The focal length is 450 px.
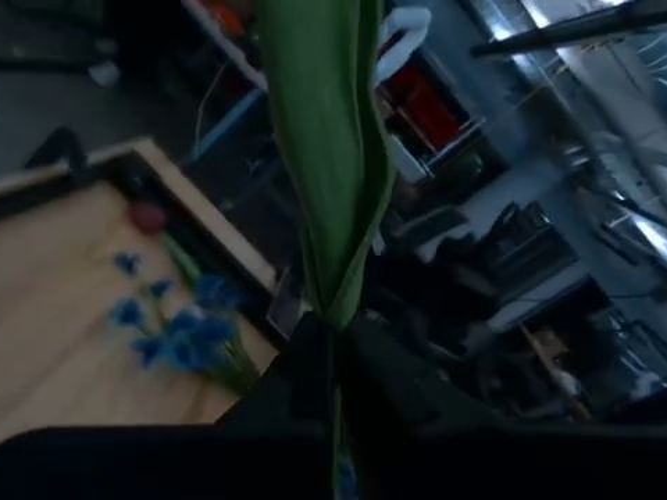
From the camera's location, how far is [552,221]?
178.51 inches

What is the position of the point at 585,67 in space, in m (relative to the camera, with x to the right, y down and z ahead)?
(2.147, -1.567, 4.040)

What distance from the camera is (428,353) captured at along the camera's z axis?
1.467ft

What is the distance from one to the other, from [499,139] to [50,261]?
4503 millimetres

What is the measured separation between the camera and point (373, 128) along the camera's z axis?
0.098m

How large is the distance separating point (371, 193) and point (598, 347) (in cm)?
548.4

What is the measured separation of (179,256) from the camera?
0.553 m

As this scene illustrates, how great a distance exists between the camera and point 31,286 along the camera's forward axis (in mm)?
369

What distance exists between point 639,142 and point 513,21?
1.537 metres

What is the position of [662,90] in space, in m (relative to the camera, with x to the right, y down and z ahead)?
(2.470, -1.203, 3.610)

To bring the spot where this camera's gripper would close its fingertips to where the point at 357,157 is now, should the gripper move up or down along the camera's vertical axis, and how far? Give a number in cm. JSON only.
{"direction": "up", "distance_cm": 4.0}

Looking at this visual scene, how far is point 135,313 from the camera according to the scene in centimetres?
44.7

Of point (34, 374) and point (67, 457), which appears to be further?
point (34, 374)

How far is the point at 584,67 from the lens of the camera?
13.251 ft

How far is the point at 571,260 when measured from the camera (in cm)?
459.7

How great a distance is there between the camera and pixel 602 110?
4.199 metres

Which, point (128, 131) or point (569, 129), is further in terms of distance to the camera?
point (569, 129)

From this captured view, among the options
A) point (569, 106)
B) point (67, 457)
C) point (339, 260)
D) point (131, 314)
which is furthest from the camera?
point (569, 106)

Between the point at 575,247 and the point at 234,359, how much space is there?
474.7 cm

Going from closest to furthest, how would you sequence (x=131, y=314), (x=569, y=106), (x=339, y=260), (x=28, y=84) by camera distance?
1. (x=339, y=260)
2. (x=131, y=314)
3. (x=28, y=84)
4. (x=569, y=106)

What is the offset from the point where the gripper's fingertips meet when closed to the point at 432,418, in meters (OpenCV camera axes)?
(0.012, 0.002, -0.050)

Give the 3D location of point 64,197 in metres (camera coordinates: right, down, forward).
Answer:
(-0.299, -0.058, 0.474)

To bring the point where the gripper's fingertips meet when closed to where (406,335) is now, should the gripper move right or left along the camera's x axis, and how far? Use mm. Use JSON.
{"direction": "right", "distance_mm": 67}

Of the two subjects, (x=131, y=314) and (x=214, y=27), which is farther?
(x=214, y=27)

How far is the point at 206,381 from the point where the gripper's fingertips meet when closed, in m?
0.411

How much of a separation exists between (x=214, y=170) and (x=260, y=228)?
1.762 feet

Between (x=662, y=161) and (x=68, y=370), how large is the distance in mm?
5007
